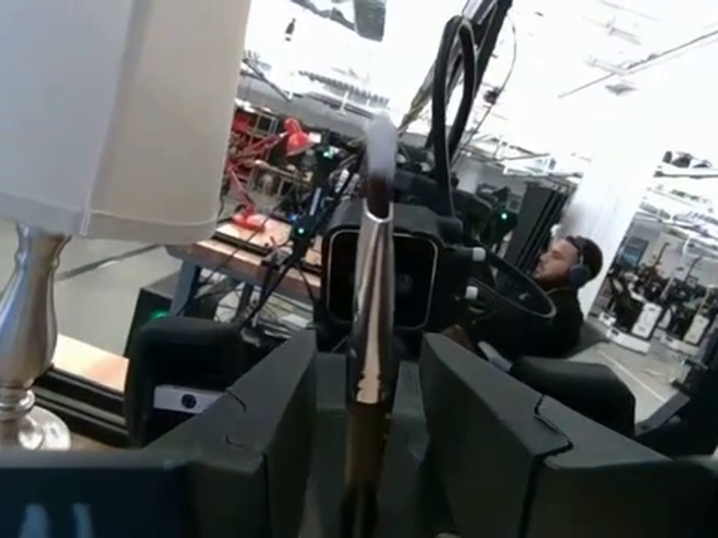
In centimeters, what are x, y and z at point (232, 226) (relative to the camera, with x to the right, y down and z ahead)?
(-48.5, -16.3, 183.3)

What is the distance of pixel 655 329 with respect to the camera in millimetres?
5213

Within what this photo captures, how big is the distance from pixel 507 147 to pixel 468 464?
5303mm

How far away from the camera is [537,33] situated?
4.476 meters

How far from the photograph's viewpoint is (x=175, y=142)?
31.8 cm

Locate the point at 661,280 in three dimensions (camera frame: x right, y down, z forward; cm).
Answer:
(309.7, 11.6, 509.3)

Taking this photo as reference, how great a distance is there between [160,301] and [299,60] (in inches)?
149.79

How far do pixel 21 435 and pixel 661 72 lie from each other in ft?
17.627

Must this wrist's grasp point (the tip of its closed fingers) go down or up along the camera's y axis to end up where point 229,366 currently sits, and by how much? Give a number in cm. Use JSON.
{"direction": "down", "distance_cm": 2.0}

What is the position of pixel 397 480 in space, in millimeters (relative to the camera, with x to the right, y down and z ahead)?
(10, 58, 133)

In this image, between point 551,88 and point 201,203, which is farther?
point 551,88

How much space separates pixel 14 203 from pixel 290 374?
0.263 m

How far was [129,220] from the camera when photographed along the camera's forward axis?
0.964 feet

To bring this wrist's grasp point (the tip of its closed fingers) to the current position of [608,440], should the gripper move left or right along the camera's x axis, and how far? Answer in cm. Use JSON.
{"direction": "right", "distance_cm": 2.8}

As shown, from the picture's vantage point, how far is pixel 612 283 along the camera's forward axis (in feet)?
16.993

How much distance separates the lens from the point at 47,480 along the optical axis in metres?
0.033

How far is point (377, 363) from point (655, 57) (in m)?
5.254

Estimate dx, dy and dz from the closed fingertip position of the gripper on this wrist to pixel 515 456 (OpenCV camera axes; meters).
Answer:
(0.017, 0.005, -0.044)

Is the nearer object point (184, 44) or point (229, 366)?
point (229, 366)

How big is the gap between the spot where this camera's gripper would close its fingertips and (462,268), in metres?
0.102

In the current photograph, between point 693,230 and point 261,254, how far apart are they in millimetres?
4954

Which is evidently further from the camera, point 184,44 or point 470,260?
point 184,44

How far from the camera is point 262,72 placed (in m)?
4.998

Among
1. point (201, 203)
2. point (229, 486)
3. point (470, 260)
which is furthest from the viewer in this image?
point (201, 203)

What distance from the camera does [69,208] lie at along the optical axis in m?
0.268

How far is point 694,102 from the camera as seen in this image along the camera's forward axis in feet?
14.505

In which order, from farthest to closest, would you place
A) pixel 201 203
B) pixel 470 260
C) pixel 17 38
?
pixel 201 203, pixel 17 38, pixel 470 260
